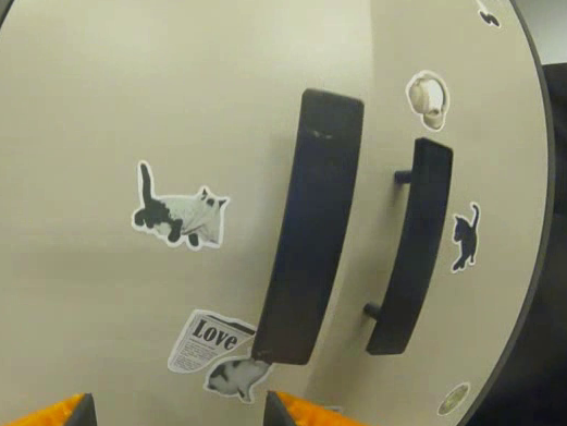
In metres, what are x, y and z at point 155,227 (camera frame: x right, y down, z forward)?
(-0.066, 0.008, 0.170)

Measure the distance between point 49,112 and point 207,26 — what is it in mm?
104

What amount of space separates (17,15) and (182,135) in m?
0.14

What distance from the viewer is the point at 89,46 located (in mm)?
152

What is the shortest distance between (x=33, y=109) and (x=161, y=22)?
92 mm

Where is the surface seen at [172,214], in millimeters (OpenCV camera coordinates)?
(-57, 0, 172)

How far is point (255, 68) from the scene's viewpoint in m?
0.18

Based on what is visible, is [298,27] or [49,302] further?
[298,27]

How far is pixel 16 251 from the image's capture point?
0.15 meters

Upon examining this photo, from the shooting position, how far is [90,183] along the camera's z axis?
0.16 m

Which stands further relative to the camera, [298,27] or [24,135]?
[298,27]

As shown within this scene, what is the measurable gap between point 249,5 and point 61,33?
4.42 inches

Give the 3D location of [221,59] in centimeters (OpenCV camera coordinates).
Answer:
(-2.8, -9.6, 17.2)

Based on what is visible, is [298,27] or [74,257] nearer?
[74,257]

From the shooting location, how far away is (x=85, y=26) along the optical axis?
0.15 metres

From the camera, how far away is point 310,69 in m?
0.19

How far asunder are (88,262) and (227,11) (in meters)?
0.18

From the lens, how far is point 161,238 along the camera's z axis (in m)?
0.17

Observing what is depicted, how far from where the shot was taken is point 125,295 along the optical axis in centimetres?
16.8

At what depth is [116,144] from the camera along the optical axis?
0.528ft

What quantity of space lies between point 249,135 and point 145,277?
0.335 feet
